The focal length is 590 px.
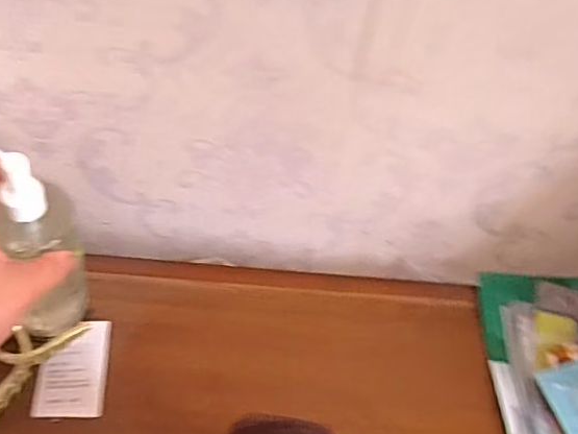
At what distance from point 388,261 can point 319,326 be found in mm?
121

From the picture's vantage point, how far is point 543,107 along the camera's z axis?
47.8 cm

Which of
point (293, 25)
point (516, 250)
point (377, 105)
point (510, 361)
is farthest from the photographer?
point (516, 250)

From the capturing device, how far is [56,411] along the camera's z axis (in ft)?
1.49

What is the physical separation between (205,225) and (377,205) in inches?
6.48

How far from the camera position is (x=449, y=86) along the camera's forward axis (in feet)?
1.52

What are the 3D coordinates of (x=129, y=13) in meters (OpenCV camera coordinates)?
(-0.111, -0.139, 0.415)

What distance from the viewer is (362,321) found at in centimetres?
55.0

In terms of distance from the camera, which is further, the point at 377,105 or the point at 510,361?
the point at 510,361

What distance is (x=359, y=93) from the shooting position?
467mm

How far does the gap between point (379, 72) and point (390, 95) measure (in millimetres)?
22

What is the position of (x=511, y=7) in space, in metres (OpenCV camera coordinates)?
(0.142, -0.133, 0.414)

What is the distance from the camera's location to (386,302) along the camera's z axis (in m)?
0.57

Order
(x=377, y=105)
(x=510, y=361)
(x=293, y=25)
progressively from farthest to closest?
1. (x=510, y=361)
2. (x=377, y=105)
3. (x=293, y=25)

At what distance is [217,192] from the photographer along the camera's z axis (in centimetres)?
54.7

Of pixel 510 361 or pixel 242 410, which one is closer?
pixel 242 410

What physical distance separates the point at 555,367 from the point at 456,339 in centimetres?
8.2

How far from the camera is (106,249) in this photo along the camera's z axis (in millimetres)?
600

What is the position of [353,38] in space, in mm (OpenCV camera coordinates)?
(43, -123, 434)

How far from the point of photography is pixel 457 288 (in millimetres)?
588

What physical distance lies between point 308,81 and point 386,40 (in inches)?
2.47

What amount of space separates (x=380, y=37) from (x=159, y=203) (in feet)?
0.81
